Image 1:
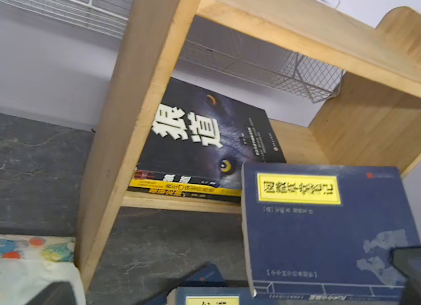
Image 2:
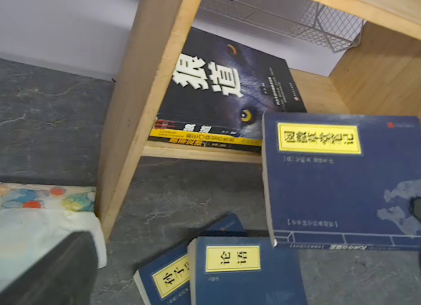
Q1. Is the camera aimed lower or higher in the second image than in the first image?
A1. lower

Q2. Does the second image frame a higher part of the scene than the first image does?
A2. no

